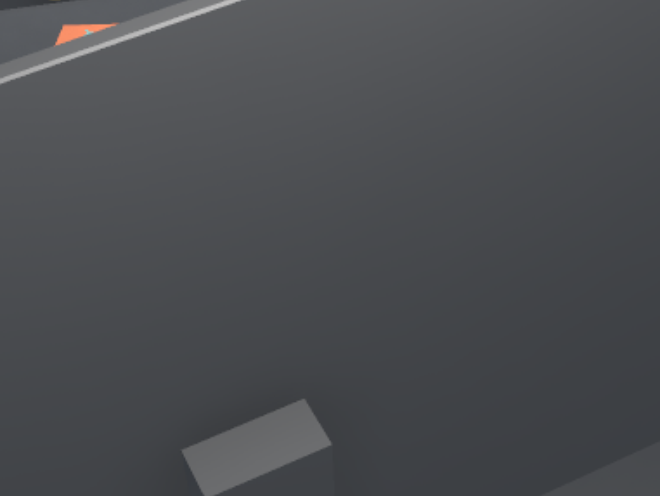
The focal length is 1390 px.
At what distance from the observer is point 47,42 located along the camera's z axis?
94.3 cm

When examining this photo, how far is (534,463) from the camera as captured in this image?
0.709 metres

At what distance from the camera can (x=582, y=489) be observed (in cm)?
86.4

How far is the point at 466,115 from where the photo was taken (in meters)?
0.498

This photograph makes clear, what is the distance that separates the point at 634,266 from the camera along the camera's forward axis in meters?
0.623
